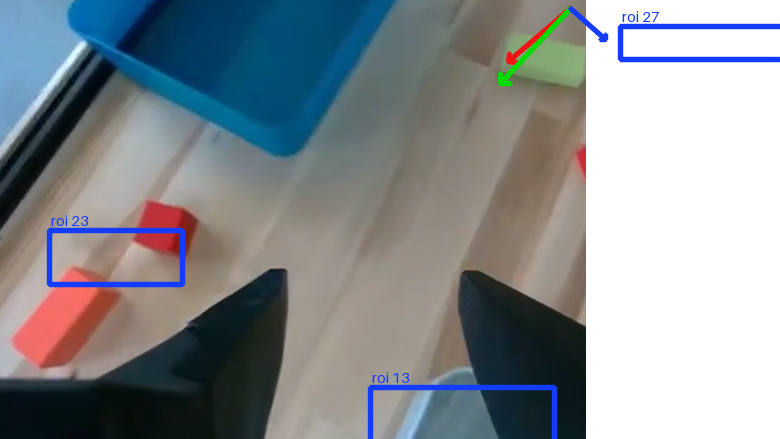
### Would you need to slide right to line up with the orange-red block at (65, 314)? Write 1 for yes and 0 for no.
0

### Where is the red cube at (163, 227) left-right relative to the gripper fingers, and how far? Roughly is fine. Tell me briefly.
Around 13 centimetres to the left.

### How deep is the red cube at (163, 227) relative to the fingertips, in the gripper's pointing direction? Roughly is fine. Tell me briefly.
Estimated 19 centimetres.

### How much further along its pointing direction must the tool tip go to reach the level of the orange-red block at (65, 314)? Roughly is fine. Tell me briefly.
Still 15 centimetres.

